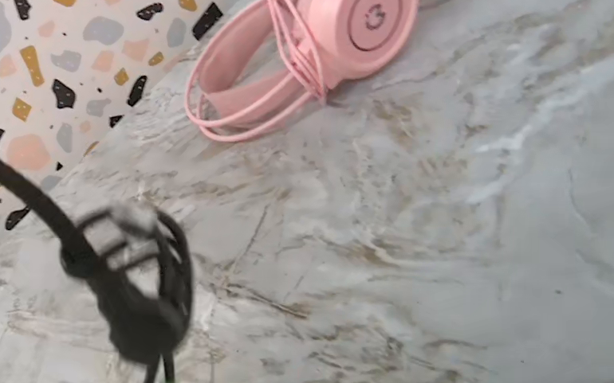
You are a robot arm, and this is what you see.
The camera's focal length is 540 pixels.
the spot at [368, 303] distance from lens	38.4 centimetres
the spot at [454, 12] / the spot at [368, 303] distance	30.5 centimetres
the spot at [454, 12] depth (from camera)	58.4 centimetres
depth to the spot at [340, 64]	52.5 centimetres
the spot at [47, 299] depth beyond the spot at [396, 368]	15.8 centimetres
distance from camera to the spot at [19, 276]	55.1 centimetres
